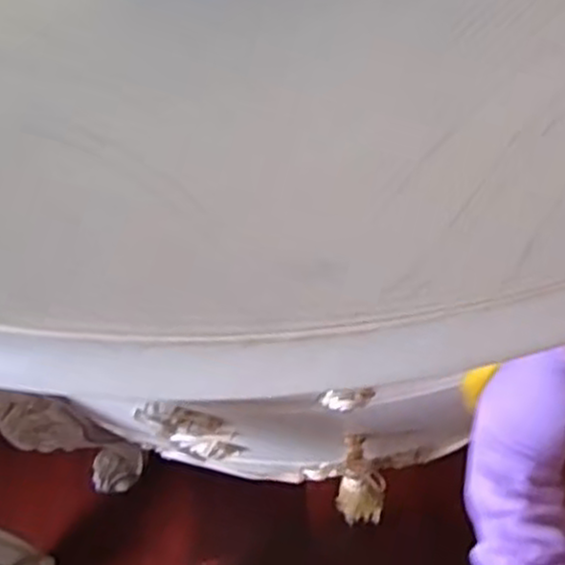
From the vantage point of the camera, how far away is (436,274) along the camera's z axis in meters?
0.214

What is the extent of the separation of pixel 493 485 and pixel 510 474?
0.41 inches

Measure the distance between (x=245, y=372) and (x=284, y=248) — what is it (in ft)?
0.126

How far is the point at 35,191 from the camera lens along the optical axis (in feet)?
0.794

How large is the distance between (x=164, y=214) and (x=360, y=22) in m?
0.106

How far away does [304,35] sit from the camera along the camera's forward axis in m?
0.259

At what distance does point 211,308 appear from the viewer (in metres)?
0.218

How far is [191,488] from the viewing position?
839mm

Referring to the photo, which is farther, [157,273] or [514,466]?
[514,466]

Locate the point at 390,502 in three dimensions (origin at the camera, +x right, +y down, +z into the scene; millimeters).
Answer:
(140, 271, 952)

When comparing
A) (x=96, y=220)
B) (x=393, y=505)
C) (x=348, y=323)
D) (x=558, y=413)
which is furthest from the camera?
(x=393, y=505)

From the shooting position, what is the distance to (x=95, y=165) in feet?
0.803

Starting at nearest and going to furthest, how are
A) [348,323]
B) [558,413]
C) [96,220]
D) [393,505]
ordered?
[348,323]
[96,220]
[558,413]
[393,505]

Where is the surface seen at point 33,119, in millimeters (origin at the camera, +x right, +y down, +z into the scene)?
(-88, -59, 255)

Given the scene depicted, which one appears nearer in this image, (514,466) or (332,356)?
(332,356)

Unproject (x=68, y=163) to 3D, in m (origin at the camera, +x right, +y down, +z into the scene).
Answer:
(-0.073, -0.042, 0.246)

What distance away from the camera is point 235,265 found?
0.222m

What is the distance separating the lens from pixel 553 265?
0.693 ft

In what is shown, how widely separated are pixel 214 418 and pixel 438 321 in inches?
9.38

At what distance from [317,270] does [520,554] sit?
21.0 centimetres

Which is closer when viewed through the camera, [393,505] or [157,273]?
[157,273]

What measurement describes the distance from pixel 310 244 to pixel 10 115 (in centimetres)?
12.0

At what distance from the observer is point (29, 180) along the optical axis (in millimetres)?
244
